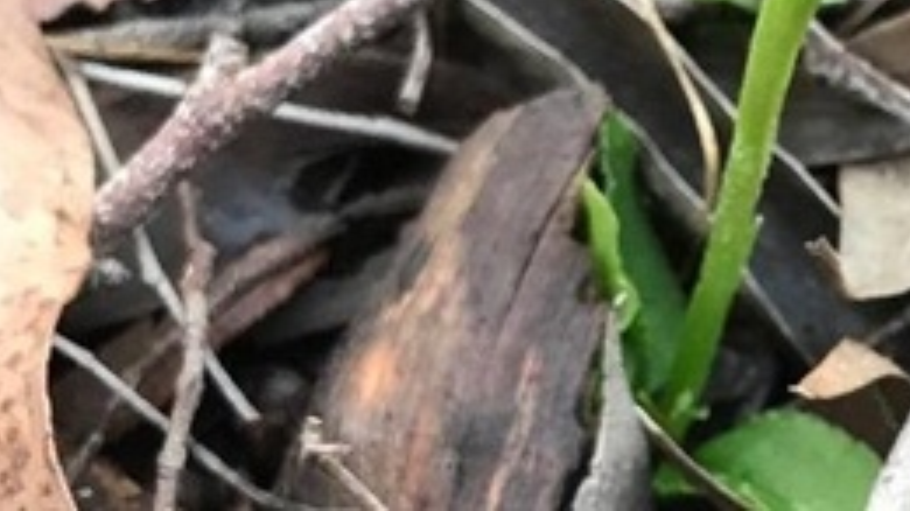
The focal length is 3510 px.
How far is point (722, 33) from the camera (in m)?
0.28
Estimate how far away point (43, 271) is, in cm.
24.7
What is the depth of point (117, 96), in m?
0.27
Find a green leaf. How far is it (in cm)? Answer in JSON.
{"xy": [635, 260], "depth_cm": 27.4}
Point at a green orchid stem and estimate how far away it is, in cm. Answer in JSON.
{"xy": [785, 43], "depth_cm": 24.4}
